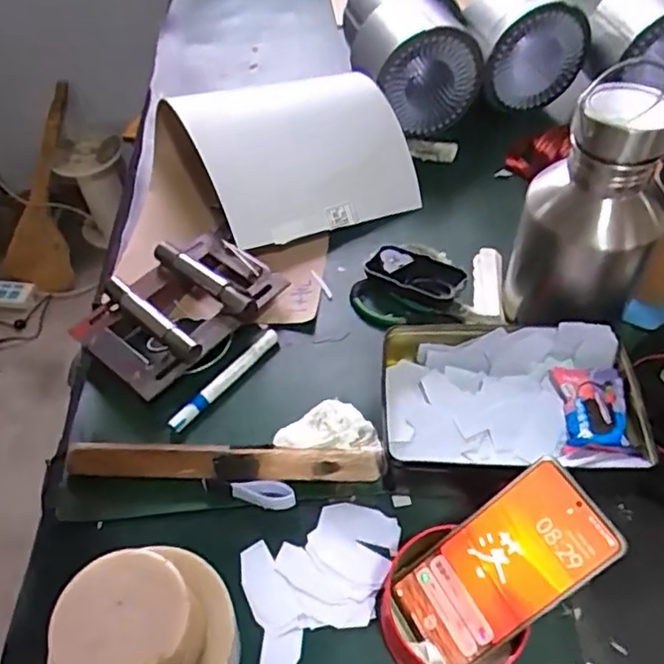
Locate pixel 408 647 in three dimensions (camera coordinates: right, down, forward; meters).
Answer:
(0.055, 0.228, 0.443)

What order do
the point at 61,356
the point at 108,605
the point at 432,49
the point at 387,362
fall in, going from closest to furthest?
1. the point at 108,605
2. the point at 387,362
3. the point at 432,49
4. the point at 61,356

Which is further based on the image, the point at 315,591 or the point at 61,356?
the point at 61,356

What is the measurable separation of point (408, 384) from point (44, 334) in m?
1.455

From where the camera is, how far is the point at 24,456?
1.428 metres

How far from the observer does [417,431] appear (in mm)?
540

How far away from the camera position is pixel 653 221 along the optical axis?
1.742ft

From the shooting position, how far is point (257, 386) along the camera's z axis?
62.4cm

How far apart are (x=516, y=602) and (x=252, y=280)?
42.3 centimetres

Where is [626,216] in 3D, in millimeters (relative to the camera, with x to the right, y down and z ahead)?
(256, -101, 531)

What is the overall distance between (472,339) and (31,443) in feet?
4.019

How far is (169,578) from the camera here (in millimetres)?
360

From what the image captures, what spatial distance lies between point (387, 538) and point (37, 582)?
0.975 ft

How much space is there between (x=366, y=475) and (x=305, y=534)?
7.3 centimetres

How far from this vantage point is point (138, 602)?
1.160 ft

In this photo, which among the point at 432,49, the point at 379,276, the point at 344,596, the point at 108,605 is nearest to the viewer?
the point at 108,605

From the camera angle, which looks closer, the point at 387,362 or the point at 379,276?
the point at 387,362

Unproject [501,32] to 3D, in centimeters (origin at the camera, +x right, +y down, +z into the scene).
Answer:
(22.1, -39.1, 79.3)

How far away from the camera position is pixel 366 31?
2.651 ft

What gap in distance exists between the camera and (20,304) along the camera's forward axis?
5.861 feet

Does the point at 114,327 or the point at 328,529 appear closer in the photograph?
the point at 328,529

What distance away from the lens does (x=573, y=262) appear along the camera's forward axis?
0.575m

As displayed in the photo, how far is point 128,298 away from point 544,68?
64.6 centimetres
